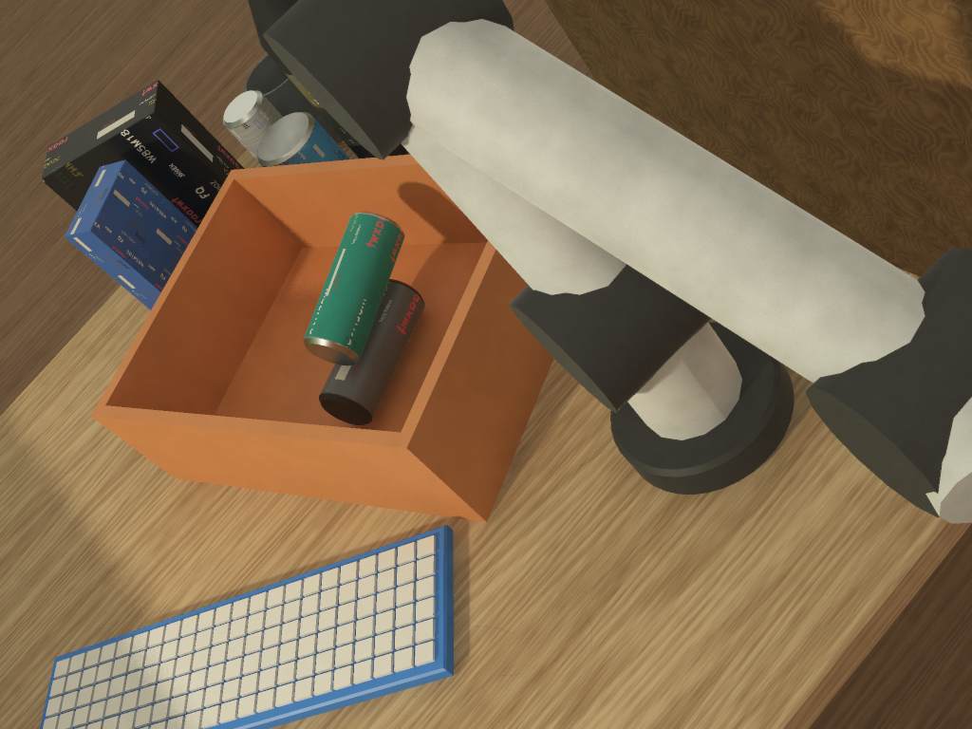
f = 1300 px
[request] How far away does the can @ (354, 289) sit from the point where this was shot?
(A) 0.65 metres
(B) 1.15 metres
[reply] B
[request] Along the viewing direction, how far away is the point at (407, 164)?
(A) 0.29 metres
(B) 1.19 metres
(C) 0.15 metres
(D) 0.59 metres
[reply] B
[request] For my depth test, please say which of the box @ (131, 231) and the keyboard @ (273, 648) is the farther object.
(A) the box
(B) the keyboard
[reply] A
